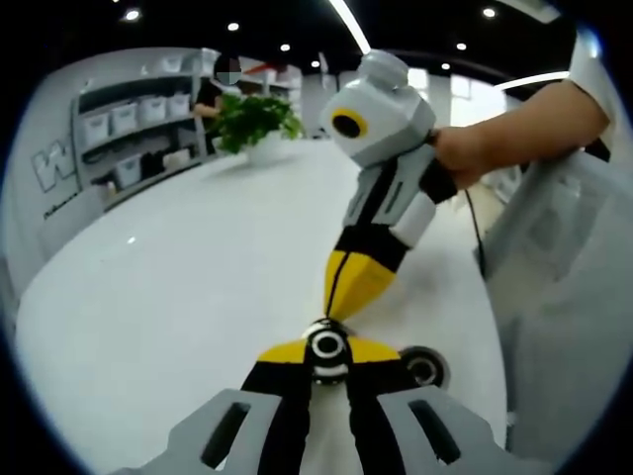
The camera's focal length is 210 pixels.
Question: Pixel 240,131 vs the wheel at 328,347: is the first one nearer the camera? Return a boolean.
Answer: False

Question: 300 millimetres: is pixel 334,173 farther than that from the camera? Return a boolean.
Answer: True

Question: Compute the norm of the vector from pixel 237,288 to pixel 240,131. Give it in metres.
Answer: I'd say 0.640 metres.

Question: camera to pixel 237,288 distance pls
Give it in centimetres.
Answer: Its depth is about 19.3 centimetres.

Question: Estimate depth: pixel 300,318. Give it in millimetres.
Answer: Around 163 millimetres.

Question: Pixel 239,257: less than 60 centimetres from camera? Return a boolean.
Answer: True

